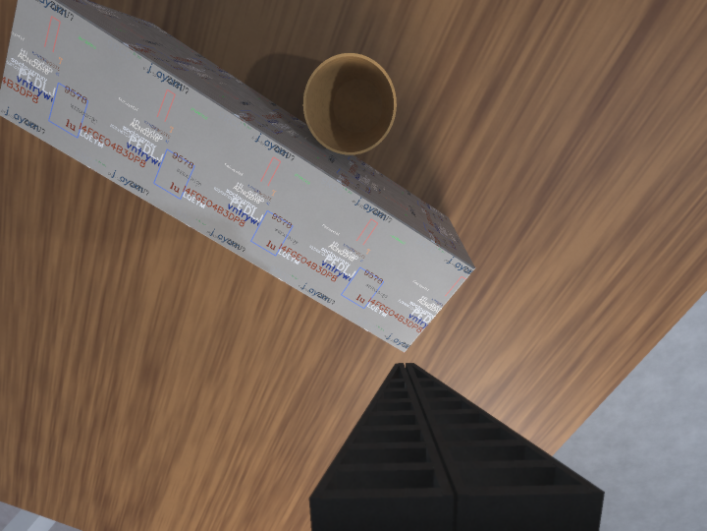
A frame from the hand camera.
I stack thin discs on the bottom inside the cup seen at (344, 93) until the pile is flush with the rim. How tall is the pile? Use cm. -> 5.7 cm.
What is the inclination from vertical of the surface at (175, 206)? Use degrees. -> 90 deg.
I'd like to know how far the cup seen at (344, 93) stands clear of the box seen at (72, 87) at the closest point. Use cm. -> 0.4 cm.
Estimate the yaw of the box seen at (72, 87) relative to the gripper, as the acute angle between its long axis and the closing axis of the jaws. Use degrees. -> 34 deg.
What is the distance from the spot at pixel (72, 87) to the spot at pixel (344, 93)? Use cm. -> 14.9 cm.
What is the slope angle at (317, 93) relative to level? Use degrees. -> 85 deg.
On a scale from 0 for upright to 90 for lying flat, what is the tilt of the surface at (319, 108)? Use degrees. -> 7 deg.
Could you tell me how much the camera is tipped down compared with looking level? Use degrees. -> 67 deg.
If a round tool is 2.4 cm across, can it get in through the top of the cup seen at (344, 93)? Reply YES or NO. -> YES.
